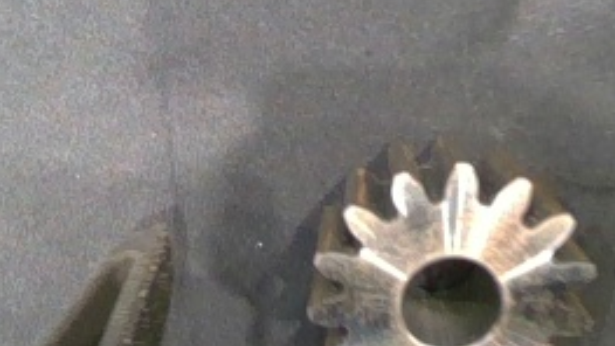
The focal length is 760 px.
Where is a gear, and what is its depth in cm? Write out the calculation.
Pixel: (445, 302)
Edge pixels: (318, 254), (572, 334)
Span in the image = √((572 − 318)² + (334 − 254)²) = 266 px
Actual span ≈ 3.9 cm
Distance = focal length × actual span / span in the image = 760 × 3.9 / 266 = 11.1 cm
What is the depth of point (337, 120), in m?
0.126
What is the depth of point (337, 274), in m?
0.112
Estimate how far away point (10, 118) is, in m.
0.128
